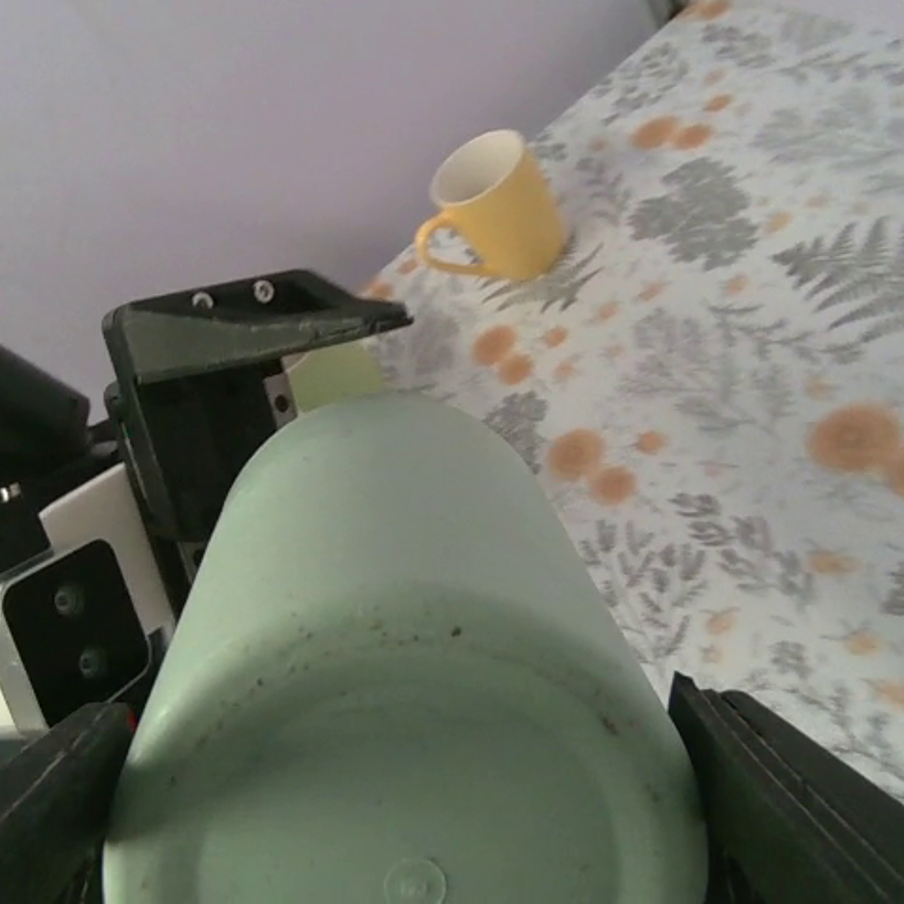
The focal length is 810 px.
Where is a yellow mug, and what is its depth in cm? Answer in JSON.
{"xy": [488, 187], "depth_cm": 66.0}
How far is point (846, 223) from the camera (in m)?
0.54
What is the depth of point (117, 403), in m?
0.24
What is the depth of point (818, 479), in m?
0.46
